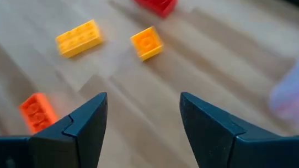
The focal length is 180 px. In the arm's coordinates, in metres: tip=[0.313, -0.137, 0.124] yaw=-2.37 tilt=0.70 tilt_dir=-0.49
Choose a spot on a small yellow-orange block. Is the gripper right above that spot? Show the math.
Small yellow-orange block: at (145, 43)
Where the gripper would land: (162, 113)
Offset right in the picture ≈ -0.015 m
Offset up in the picture ≈ 0.089 m
Picture right, in the arm's axes = (cos(yaw), sin(yaw)) = (cos(-2.37), sin(-2.37)) = (-0.717, -0.697)
Picture up, in the arm's axes = (-sin(yaw), cos(yaw)) = (0.697, -0.717)
Move = offset right × picture right + offset up × picture up = -0.015 × (-0.717, -0.697) + 0.089 × (0.697, -0.717) = (0.073, -0.053) m
New position = tip + move = (0.313, -0.137) + (0.073, -0.053) = (0.386, -0.190) m
Distance to move = √(0.073² + (-0.053)²) = 0.090 m
Lined up (within 0.02 m)? 0.090 ≥ 0.02, so no
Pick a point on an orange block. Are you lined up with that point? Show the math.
Orange block: at (37, 111)
Where the gripper would land: (162, 113)
Offset right in the picture ≈ -0.168 m
Offset up in the picture ≈ 0.002 m
Picture right, in the arm's axes = (cos(yaw), sin(yaw)) = (cos(-2.37), sin(-2.37)) = (-0.717, -0.697)
Picture up, in the arm's axes = (-sin(yaw), cos(yaw)) = (0.697, -0.717)
Move = offset right × picture right + offset up × picture up = -0.168 × (-0.717, -0.697) + 0.002 × (0.697, -0.717) = (0.122, 0.116) m
New position = tip + move = (0.313, -0.137) + (0.122, 0.116) = (0.435, -0.021) m
Distance to move = √(0.122² + 0.116²) = 0.168 m
Lined up (within 0.02 m)? 0.168 ≥ 0.02, so no
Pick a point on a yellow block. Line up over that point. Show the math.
Yellow block: at (79, 39)
Where the gripper would land: (162, 113)
Offset right in the picture ≈ -0.112 m
Offset up in the picture ≈ 0.105 m
Picture right, in the arm's axes = (cos(yaw), sin(yaw)) = (cos(-2.37), sin(-2.37)) = (-0.717, -0.697)
Picture up, in the arm's axes = (-sin(yaw), cos(yaw)) = (0.697, -0.717)
Move = offset right × picture right + offset up × picture up = -0.112 × (-0.717, -0.697) + 0.105 × (0.697, -0.717) = (0.153, 0.003) m
New position = tip + move = (0.313, -0.137) + (0.153, 0.003) = (0.466, -0.134) m
Distance to move = √(0.153² + 0.003²) = 0.153 m
Lined up already (within 0.02 m)? 0.153 ≥ 0.02, so no
